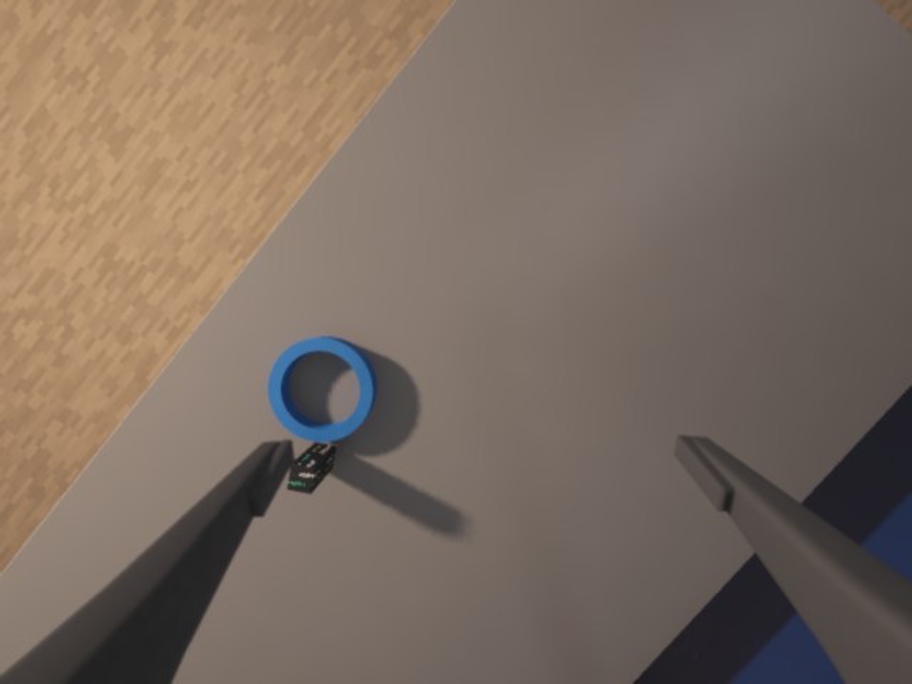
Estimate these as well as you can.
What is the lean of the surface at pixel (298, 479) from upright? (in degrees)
90
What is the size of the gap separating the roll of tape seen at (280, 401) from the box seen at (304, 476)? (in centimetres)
0.8
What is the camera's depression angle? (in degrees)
86
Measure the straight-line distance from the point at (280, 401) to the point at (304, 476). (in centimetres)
8.3
